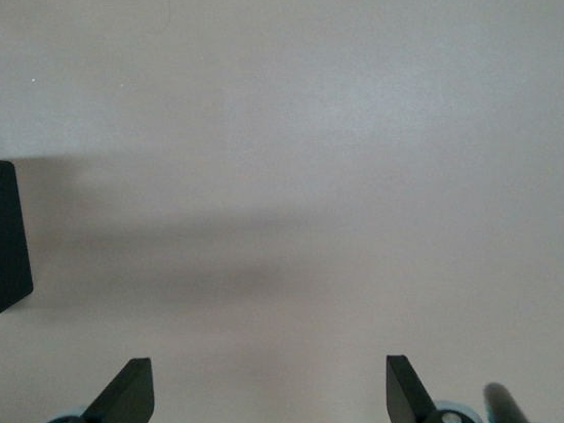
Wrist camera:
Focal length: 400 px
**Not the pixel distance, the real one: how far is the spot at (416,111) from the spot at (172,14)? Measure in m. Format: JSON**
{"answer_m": 0.389}

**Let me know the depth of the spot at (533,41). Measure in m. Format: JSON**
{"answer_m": 0.556}

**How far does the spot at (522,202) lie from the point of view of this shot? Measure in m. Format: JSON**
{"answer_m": 0.590}

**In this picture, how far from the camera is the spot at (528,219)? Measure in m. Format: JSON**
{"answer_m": 0.592}

